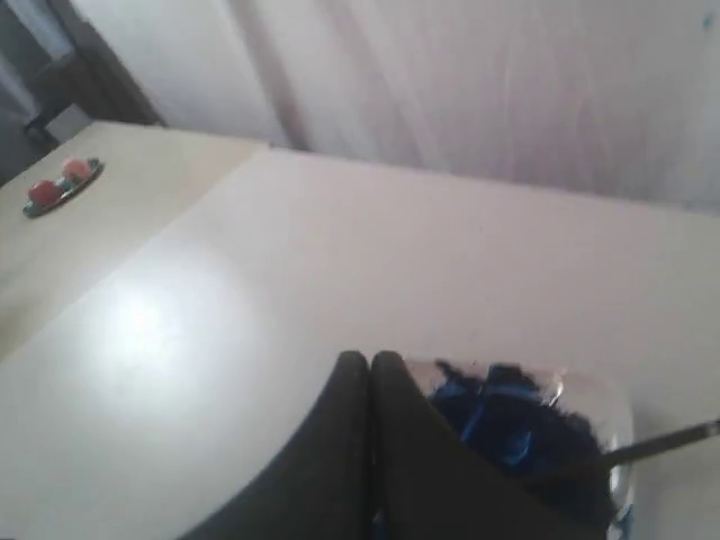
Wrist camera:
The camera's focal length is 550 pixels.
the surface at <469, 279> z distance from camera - 0.658m
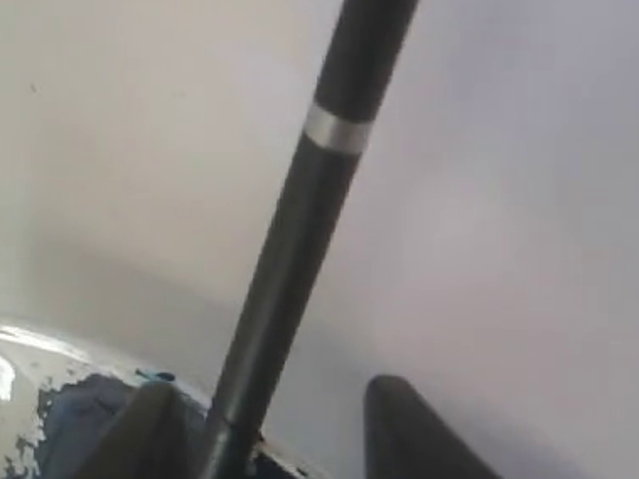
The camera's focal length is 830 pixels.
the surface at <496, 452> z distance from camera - 0.166m
